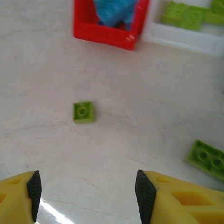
**Question:** Left of the end effector or right of it, where's the longer lime-green brick at (216, 163)? Answer in a sentence.
**Answer:** To line up with the longer lime-green brick at (216, 163), the gripper must shift right.

**Question:** What is the projected distance from the fingertips to the longer lime-green brick at (216, 163) along the approach direction, in m? Roughly is fine. Answer in a sentence.
**Answer:** In the pointing direction, the distance still to close between the jaws and the longer lime-green brick at (216, 163) is 0.11 metres.

**Question:** Along the approach direction, how far is the small lime-green square brick at (83, 112) past the fingertips, in m? Roughly is fine. Answer in a sentence.
**Answer:** The axial distance from the jaws to the small lime-green square brick at (83, 112) is 0.21 metres.

